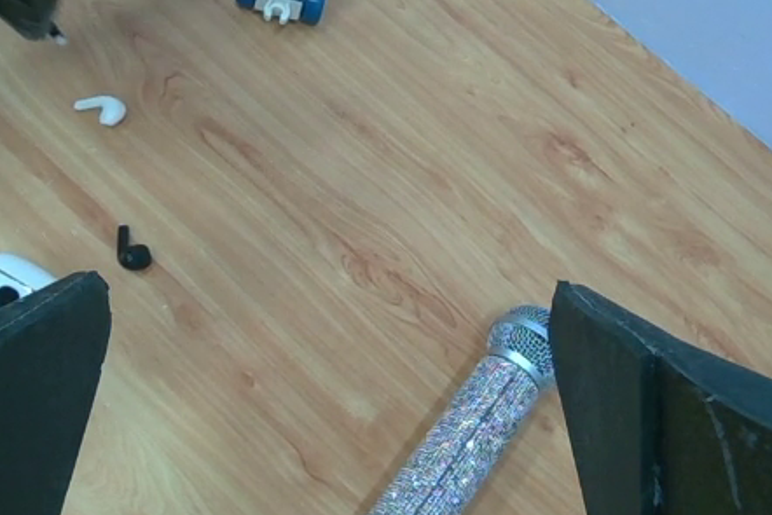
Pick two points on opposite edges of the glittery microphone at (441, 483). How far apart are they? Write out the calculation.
Actual size ~ 3.7 cm
Edge pixels: (408, 461), (469, 503)
Size in the image = sqrt((469 - 408)**2 + (503 - 461)**2) = 74 px
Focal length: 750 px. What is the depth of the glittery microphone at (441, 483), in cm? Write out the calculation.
Distance = focal length * actual size / size in the image = 750 * 3.7 / 74 = 37.5 cm
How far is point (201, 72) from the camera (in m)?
0.51
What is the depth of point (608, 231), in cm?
53.6
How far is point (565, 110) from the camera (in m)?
0.58
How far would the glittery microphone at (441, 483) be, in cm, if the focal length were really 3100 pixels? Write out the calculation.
Distance = focal length * actual size / size in the image = 3100 * 3.7 / 74 = 155.0 cm
